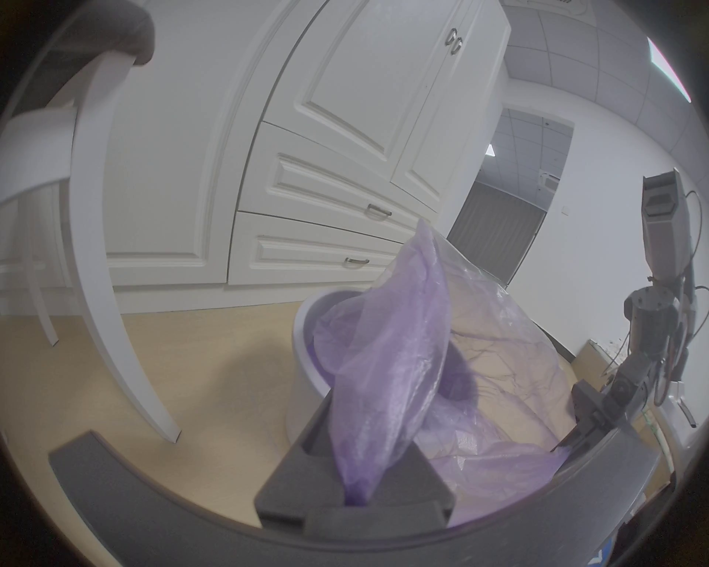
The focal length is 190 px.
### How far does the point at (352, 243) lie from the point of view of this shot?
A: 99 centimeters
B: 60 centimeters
B

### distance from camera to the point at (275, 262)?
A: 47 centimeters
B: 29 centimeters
A

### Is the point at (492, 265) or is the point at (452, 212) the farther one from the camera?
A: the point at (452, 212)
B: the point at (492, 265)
B

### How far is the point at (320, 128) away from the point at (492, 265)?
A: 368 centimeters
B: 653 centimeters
B

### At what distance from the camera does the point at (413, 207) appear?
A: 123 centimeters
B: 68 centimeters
B

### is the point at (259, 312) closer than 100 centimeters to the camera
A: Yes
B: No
A

